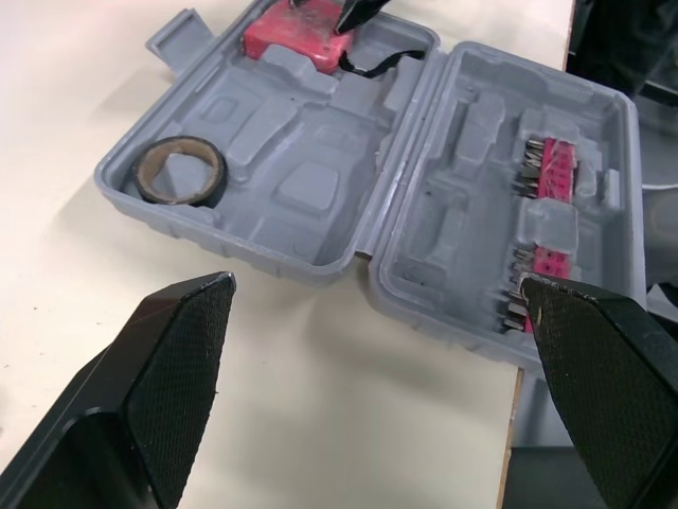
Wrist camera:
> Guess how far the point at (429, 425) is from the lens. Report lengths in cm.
Relative to the camera, the point at (429, 425) sits at a depth of 16.4 cm.
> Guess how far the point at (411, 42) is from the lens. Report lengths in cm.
Relative to the camera, the point at (411, 42) sits at a depth of 27.6 cm.
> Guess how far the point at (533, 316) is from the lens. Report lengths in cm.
Relative to the camera, the point at (533, 316) sits at a depth of 9.8 cm.
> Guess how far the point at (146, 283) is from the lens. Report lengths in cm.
Relative to the camera, the point at (146, 283) sits at a depth of 17.9 cm.
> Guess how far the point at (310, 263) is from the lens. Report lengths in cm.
Relative to the camera, the point at (310, 263) sits at a depth of 18.6 cm.
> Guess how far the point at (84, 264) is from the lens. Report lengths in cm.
Relative to the camera, the point at (84, 264) sits at a depth of 18.0 cm.
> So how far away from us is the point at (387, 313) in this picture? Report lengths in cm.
The point at (387, 313) sits 17.7 cm from the camera.
